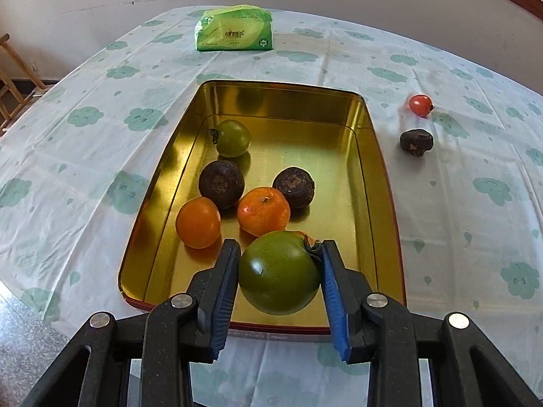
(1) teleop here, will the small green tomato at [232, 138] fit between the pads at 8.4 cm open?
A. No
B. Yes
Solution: B.
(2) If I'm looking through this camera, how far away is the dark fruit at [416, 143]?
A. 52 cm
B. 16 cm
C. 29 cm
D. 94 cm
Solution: C.
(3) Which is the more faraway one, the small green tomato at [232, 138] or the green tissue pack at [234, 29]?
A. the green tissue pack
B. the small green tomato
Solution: A.
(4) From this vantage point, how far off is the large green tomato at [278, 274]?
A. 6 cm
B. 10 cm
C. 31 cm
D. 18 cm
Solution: B.
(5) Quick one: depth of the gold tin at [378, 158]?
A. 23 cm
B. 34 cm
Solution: A.
